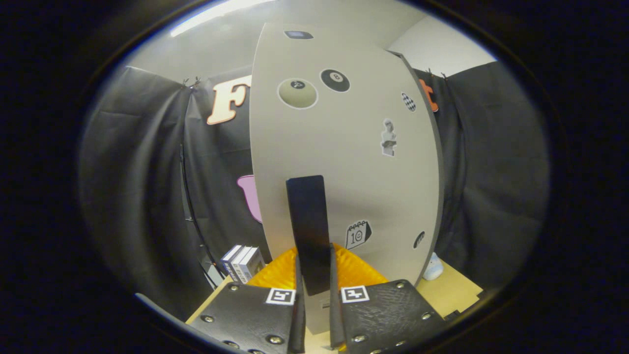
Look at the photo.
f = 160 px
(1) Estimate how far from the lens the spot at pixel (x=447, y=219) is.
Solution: It's roughly 767 mm from the lens.
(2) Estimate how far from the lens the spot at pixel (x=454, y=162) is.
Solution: It's roughly 706 mm from the lens.
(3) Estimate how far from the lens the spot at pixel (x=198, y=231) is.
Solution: It's roughly 659 mm from the lens.
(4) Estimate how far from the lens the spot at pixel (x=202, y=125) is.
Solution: It's roughly 621 mm from the lens.
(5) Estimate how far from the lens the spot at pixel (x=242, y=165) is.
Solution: It's roughly 665 mm from the lens.
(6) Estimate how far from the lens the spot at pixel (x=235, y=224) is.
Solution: It's roughly 701 mm from the lens.
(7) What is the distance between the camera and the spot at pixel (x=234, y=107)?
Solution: Depth: 612 mm.
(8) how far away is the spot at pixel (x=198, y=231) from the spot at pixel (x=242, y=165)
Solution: They're about 499 mm apart.
